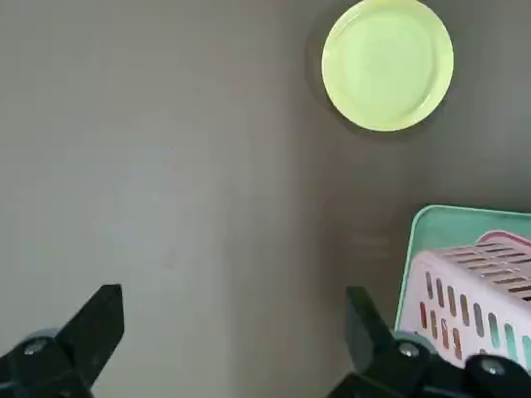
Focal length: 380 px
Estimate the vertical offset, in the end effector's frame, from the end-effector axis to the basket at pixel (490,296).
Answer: Down 0.076 metres.
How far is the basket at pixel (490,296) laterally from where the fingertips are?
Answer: Right 0.203 metres.
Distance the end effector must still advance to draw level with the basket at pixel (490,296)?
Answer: 0.156 metres.
